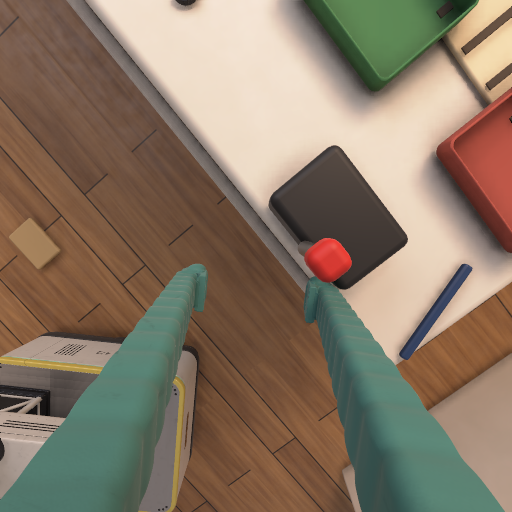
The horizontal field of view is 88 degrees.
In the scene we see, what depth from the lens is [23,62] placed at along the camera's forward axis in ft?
3.292

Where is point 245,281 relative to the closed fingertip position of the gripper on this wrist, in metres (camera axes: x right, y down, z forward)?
(-0.044, 0.065, 0.790)

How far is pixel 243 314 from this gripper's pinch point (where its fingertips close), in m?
0.834

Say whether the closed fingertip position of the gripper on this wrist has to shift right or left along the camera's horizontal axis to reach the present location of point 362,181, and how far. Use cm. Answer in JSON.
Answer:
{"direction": "right", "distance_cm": 10.6}

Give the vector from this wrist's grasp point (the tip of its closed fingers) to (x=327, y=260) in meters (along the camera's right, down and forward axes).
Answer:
(0.046, -0.038, -0.132)

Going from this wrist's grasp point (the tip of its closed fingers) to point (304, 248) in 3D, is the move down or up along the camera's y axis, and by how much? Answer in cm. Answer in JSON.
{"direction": "up", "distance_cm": 4.7}

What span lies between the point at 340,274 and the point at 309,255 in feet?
0.077

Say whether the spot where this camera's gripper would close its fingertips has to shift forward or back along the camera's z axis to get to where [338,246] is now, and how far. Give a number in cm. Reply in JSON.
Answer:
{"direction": "back", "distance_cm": 13.1}

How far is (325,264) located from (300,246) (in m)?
0.087

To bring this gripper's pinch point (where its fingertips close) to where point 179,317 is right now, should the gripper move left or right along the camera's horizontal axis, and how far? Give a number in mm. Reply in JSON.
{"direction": "left", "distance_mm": 45}

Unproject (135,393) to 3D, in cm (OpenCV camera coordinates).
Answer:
(-3.7, 4.2, 8.0)

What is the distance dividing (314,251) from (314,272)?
0.56 inches

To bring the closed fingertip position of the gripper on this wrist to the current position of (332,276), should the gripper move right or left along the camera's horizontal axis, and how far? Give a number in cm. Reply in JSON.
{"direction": "right", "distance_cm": 4.9}

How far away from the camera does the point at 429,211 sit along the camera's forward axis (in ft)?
1.117

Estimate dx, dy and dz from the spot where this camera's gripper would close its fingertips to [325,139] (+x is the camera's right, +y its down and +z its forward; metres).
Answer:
(0.088, -0.188, 0.032)

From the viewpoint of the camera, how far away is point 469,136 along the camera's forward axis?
0.321 m

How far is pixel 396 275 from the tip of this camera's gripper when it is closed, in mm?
195

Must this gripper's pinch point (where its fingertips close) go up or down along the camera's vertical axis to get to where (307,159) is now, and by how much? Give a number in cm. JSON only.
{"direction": "up", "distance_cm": 16.4}

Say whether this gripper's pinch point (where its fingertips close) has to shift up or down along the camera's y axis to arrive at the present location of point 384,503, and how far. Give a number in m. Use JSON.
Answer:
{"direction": "down", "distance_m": 0.021}

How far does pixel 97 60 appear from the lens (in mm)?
998
